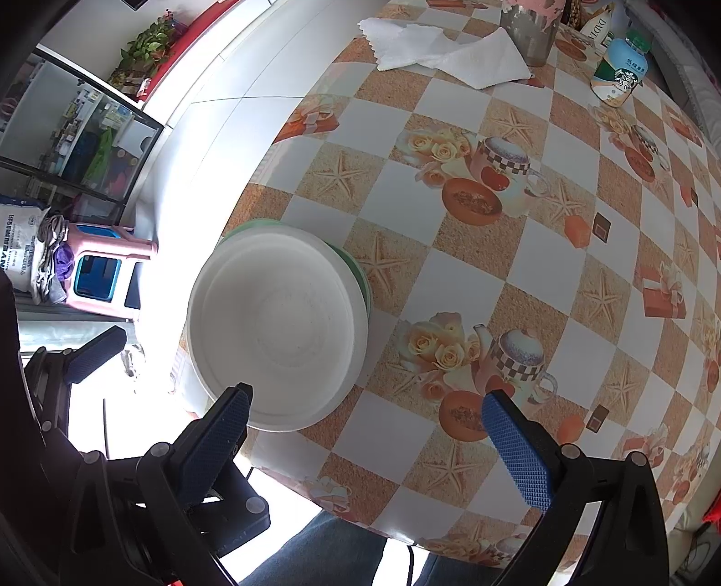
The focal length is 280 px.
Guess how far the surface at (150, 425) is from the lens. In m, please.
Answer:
0.952
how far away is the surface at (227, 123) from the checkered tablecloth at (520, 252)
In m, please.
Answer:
1.304
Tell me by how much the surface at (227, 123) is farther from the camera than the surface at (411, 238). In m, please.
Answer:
0.774
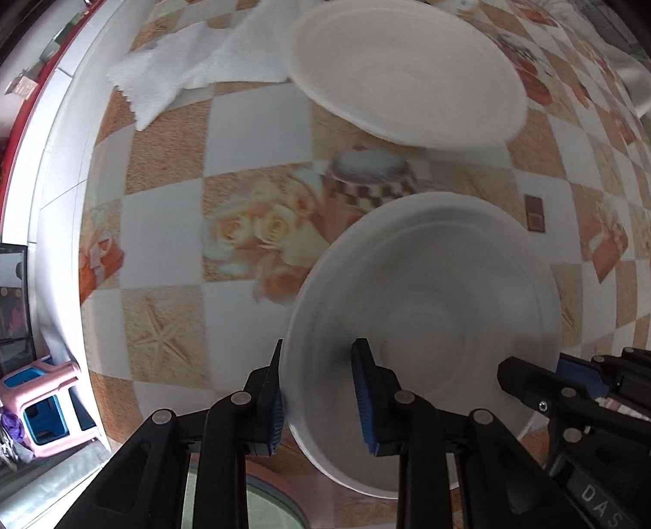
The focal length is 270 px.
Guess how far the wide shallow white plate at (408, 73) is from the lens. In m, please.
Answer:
0.142
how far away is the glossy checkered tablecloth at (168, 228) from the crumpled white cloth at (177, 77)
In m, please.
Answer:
0.113
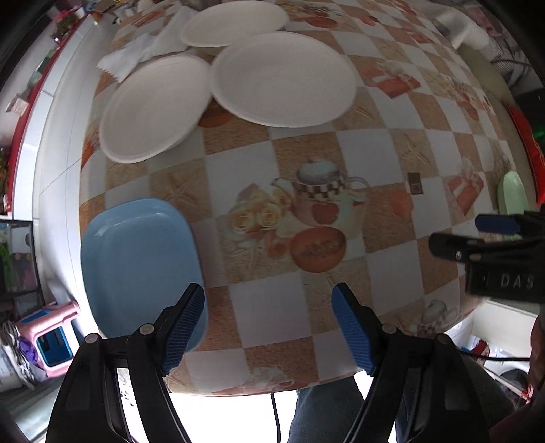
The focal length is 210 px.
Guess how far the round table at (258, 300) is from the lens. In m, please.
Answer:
0.188
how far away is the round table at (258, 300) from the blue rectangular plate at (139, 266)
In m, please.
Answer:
0.126
